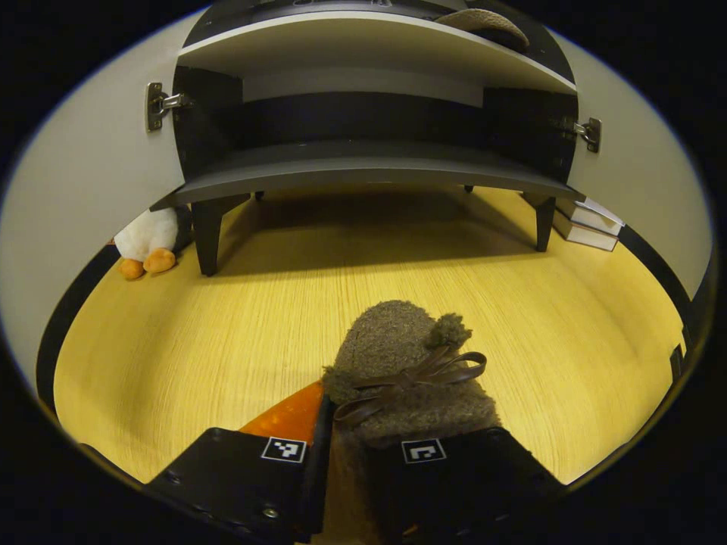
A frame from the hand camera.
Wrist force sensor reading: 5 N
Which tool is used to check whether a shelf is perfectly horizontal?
A spirit level
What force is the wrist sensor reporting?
The wrist sensor is reporting a force of 5 N.
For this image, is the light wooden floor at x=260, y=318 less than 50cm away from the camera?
Yes
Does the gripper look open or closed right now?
Closed or nearly closed
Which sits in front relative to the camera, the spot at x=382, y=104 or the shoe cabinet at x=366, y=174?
The shoe cabinet at x=366, y=174
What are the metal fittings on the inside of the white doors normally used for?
They are hinges that let the doors swing open and shut.
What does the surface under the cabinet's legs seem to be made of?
It seems to be made of light wood or a wood-look laminate.
